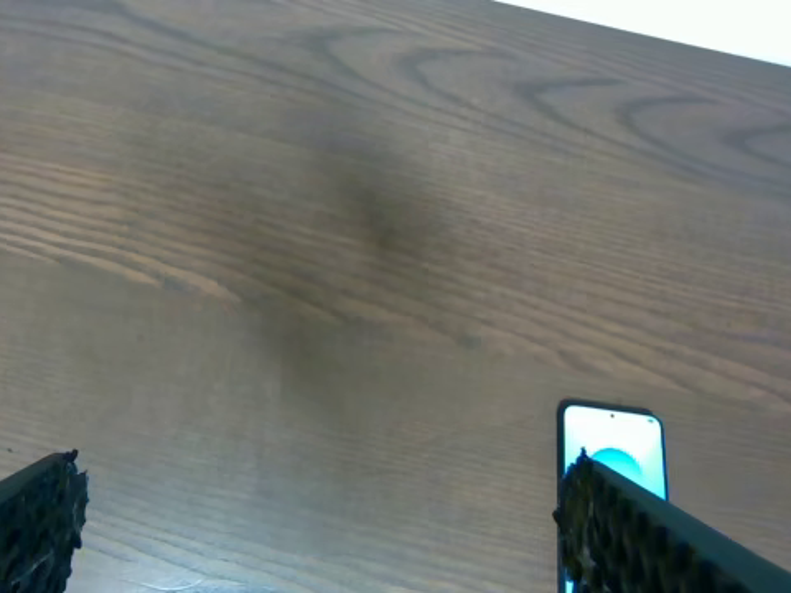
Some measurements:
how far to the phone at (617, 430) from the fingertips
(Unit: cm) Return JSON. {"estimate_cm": 35.7}
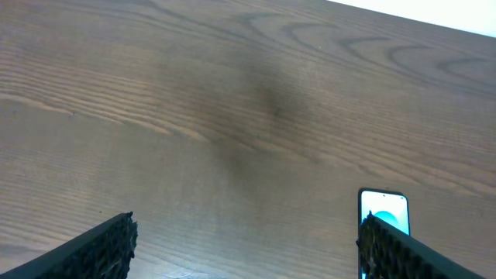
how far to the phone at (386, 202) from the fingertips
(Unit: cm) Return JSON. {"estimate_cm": 35.8}
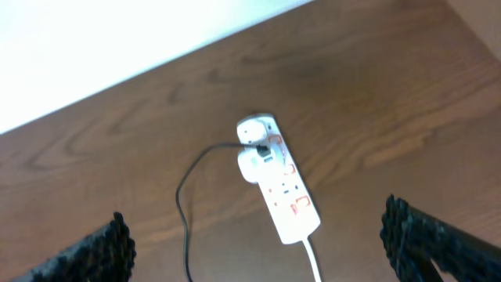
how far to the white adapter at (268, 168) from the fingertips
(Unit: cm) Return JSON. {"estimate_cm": 28.9}
